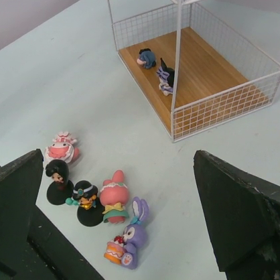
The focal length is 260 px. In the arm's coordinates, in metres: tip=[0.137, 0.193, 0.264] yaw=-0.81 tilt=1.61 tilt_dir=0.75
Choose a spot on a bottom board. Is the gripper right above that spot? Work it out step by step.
Bottom board: at (204, 78)
Going straight down, the gripper lands at: (155, 266)
Gap right in the image ≈ 0.128 m
Gap up in the image ≈ 0.333 m
Image right, in the arm's axes = (cos(yaw), sin(yaw)) = (cos(-0.81), sin(-0.81)) = (0.689, -0.724)
Image up, in the arm's axes = (-sin(yaw), cos(yaw)) = (0.724, 0.689)
Move = gap right × image right + gap up × image up = 0.128 × (0.689, -0.724) + 0.333 × (0.724, 0.689) = (0.329, 0.137) m
Target = tip + move = (0.137, 0.193) + (0.329, 0.137) = (0.466, 0.330) m
Length of the move = √(0.329² + 0.137²) = 0.356 m
Lined up (within 0.02 m)? 0.356 ≥ 0.02, so no
